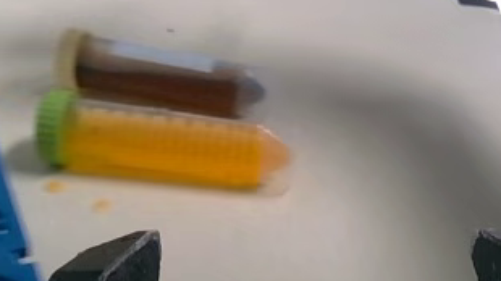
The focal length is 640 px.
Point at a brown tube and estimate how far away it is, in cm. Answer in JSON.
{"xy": [125, 73], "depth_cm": 33.2}
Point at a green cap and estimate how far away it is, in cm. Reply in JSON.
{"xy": [57, 107], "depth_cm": 27.5}
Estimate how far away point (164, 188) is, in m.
0.285
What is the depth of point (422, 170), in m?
0.321
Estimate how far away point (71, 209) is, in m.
0.266
